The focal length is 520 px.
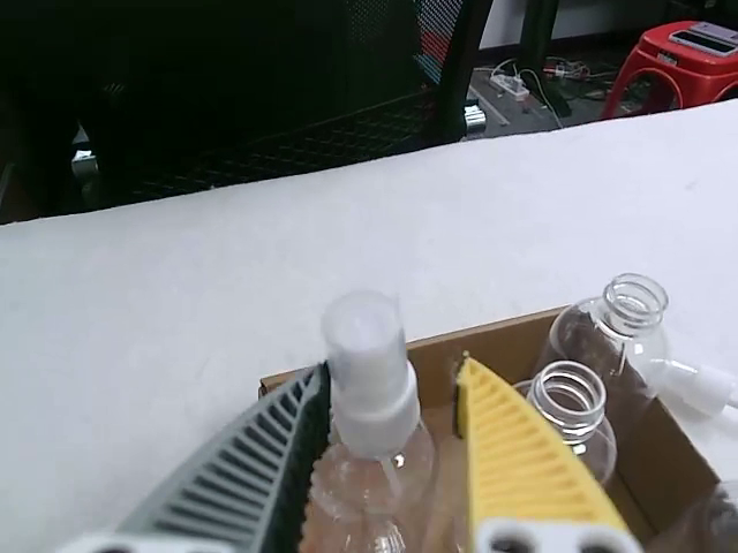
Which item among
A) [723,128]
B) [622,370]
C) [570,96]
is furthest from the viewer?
[570,96]

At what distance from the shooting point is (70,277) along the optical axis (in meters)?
0.362

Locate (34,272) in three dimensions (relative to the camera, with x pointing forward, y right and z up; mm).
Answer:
(366, -236, 4)

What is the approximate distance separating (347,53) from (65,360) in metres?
0.393

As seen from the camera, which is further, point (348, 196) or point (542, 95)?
point (542, 95)

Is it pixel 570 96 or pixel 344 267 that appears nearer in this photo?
pixel 344 267

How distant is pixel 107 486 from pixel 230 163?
0.411 m

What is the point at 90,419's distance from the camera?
0.914 feet

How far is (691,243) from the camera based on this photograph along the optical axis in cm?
37.6

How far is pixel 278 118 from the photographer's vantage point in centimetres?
56.7

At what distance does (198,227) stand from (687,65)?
4.831ft

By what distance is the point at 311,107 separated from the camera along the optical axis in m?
0.573

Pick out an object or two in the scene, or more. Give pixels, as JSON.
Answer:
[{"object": "clear bottle", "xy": [369, 462]}]

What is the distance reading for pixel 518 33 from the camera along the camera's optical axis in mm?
2219

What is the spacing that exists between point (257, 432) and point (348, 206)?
324 mm

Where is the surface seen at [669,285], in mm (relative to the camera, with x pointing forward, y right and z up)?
(346, 198, -4)

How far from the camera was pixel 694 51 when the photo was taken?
4.539ft

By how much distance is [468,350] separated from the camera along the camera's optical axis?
24.4 cm
